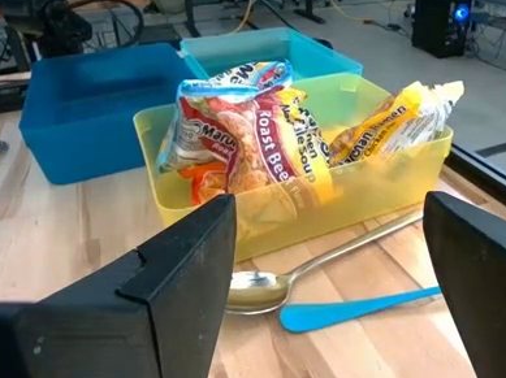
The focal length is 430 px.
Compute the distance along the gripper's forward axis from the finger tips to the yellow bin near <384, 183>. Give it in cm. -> 21.7 centimeters from the fingertips.
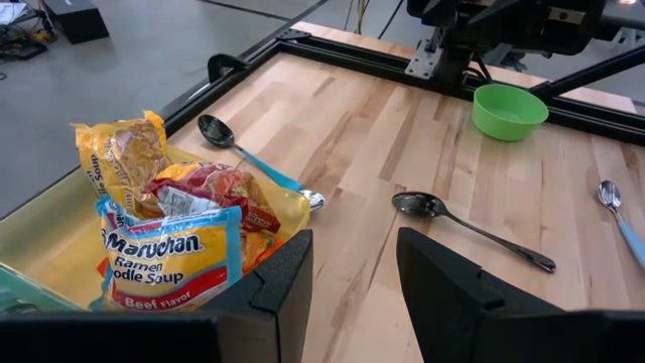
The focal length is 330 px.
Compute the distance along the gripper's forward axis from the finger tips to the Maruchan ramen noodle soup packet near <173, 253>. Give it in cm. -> 11.6 centimeters from the fingertips.
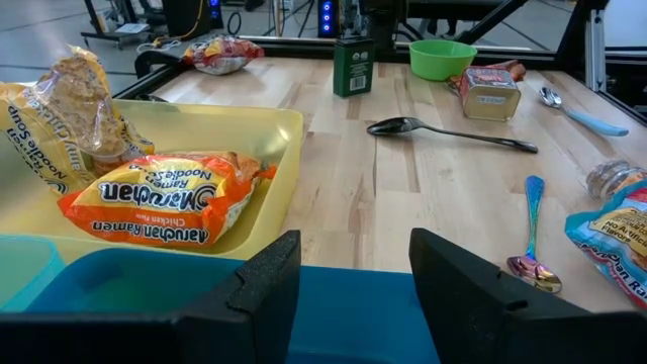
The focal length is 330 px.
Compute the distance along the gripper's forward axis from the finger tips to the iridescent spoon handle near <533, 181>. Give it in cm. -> 22.1 centimeters from the fingertips.
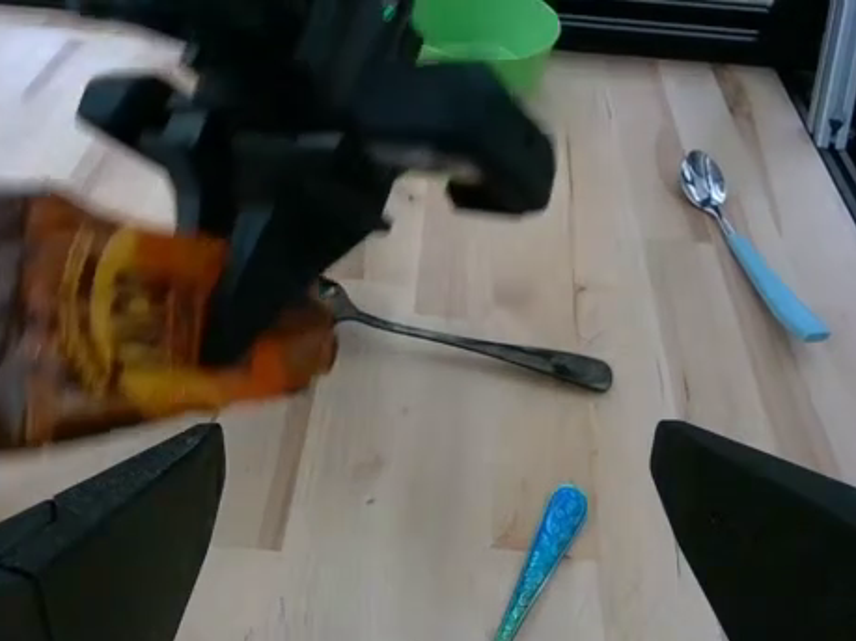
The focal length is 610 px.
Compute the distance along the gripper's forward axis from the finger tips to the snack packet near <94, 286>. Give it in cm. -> 7.0 centimeters from the fingertips.
